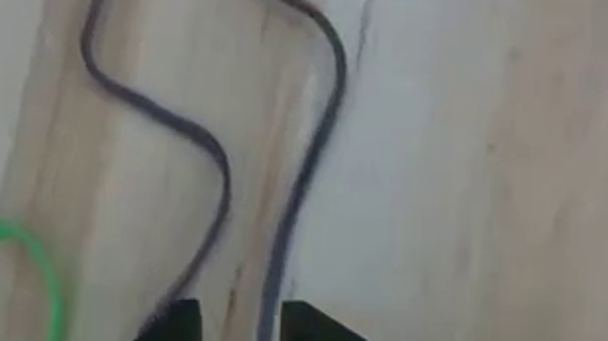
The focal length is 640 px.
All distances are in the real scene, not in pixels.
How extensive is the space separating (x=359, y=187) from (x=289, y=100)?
26 mm

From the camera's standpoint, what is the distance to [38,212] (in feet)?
0.49

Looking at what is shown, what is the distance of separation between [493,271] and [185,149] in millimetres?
73

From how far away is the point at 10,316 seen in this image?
0.14 metres

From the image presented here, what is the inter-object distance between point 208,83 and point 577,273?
9.0cm

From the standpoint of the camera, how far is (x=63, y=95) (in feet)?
0.52

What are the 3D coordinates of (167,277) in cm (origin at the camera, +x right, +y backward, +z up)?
(-3.1, -14.2, -2.4)

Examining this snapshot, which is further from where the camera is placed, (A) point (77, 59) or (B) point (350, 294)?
(A) point (77, 59)

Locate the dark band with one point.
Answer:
(226, 171)

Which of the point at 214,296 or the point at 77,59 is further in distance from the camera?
the point at 77,59

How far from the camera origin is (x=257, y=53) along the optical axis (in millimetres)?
157

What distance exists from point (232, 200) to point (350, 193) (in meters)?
0.03

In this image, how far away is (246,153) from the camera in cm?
15.0

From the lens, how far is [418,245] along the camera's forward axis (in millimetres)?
142

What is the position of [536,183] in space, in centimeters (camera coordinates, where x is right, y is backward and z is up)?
(4.8, -14.4, -0.3)

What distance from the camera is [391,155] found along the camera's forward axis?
0.485ft

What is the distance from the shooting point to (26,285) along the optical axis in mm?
143
